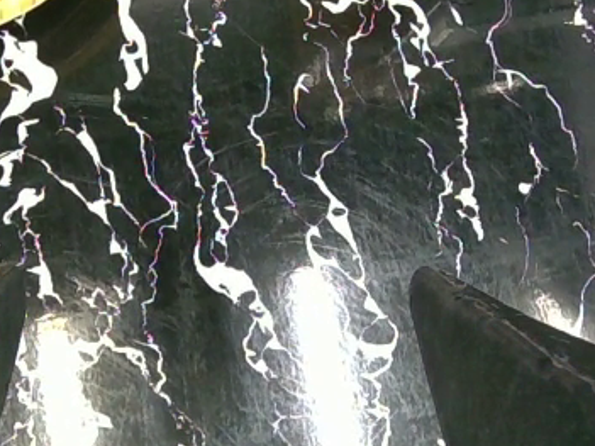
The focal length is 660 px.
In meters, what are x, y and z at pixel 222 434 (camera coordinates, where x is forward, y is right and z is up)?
(0.310, -0.035, -0.099)

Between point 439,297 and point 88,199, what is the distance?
0.216 metres

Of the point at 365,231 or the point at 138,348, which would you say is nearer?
the point at 138,348

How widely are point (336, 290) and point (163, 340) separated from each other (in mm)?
86

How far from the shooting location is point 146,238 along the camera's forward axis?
0.312 metres

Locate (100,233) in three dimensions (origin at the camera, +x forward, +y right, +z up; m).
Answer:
(0.308, -0.094, -0.005)

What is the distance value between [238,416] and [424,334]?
0.610ft

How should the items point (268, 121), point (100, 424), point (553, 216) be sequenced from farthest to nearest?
point (553, 216) > point (268, 121) > point (100, 424)

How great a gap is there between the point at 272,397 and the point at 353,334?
0.049m

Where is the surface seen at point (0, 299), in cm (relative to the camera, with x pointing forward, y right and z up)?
(12.7, -5.9, -1.5)

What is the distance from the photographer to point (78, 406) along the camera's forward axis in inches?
11.80

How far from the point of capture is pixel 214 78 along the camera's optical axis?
0.325m

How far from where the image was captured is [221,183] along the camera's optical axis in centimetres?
32.0

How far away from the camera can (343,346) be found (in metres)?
0.324

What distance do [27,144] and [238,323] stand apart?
0.434ft

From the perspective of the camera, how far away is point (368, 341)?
0.326 m

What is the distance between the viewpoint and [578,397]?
8.6cm

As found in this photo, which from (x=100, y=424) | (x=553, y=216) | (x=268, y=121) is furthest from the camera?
(x=553, y=216)

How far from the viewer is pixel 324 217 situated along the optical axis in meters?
0.328

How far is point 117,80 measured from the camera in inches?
12.44

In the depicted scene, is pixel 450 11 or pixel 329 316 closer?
pixel 329 316

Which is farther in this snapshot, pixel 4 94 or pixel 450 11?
pixel 450 11

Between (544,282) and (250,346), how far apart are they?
5.96 inches
